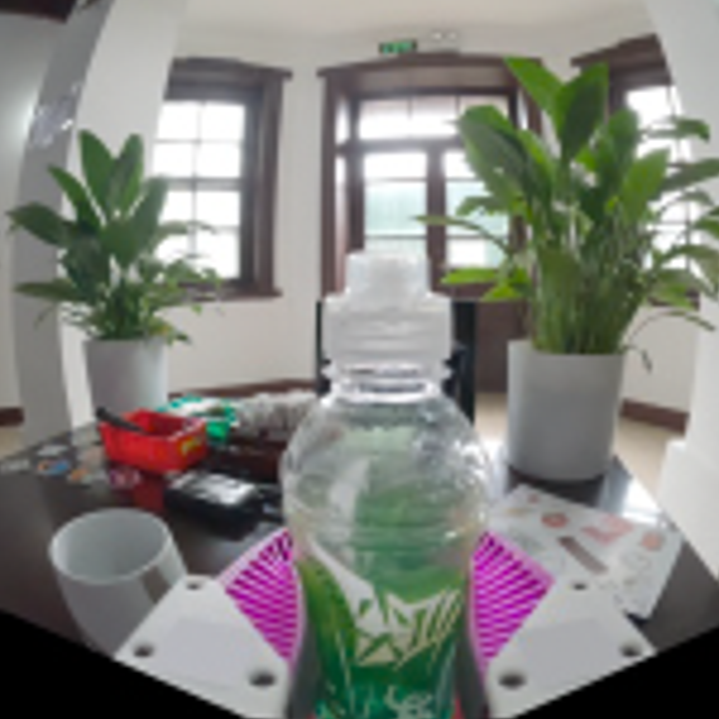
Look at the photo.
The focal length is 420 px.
<question>Which of the surface at column 289, row 88 and the white cup at pixel column 112, row 558 is at the greater distance from the camera?</question>
<answer>The surface at column 289, row 88</answer>
<question>Which one's further back, the surface at column 203, row 174 or the surface at column 524, row 467?</question>
<answer>The surface at column 203, row 174</answer>
<question>Distance from camera: which is greater, the surface at column 678, row 572 or the surface at column 285, row 606?</question>
<answer>The surface at column 678, row 572</answer>
<question>Range to the surface at column 409, row 587?</question>
<answer>3.3 in</answer>
<question>If I'm looking through this camera, how far away is the surface at column 400, row 222?</question>
<answer>134.6 in</answer>
